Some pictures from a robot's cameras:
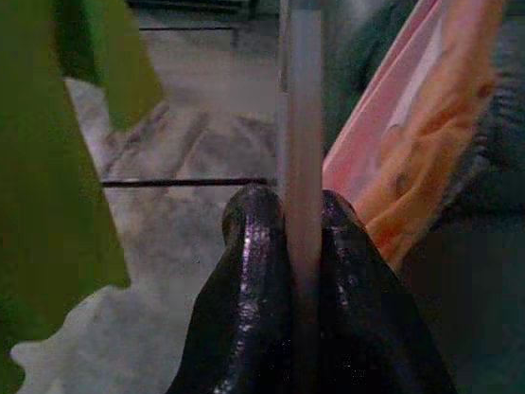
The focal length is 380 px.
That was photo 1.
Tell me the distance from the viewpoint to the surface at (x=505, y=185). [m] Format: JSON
{"estimate_m": 0.413}
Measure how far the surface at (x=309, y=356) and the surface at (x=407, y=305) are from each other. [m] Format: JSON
{"estimate_m": 0.019}
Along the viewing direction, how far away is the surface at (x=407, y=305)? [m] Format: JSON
{"estimate_m": 0.063}
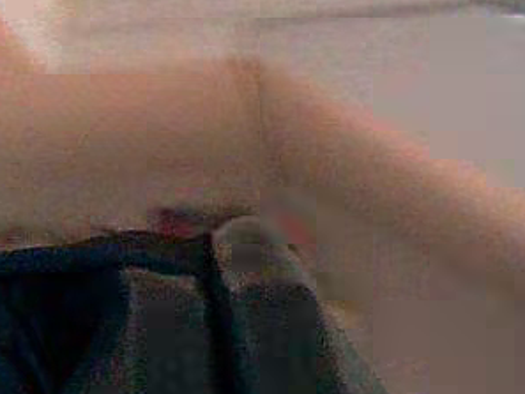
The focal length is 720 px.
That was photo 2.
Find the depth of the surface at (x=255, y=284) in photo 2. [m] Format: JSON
{"estimate_m": 0.076}
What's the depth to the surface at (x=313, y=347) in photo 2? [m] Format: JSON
{"estimate_m": 0.067}
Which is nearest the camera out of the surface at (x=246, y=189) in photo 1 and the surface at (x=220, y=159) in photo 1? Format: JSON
{"estimate": "surface at (x=246, y=189) in photo 1"}
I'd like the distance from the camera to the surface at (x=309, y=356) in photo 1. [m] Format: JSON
{"estimate_m": 0.066}
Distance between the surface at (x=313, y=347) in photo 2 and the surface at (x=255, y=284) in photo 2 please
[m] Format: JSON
{"estimate_m": 0.011}
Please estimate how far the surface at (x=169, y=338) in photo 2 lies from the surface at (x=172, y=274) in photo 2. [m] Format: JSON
{"estimate_m": 0.016}
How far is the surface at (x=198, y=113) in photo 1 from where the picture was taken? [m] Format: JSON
{"estimate_m": 1.082}
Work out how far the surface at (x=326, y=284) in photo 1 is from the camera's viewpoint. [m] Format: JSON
{"estimate_m": 0.066}
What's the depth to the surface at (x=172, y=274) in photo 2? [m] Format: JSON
{"estimate_m": 0.084}
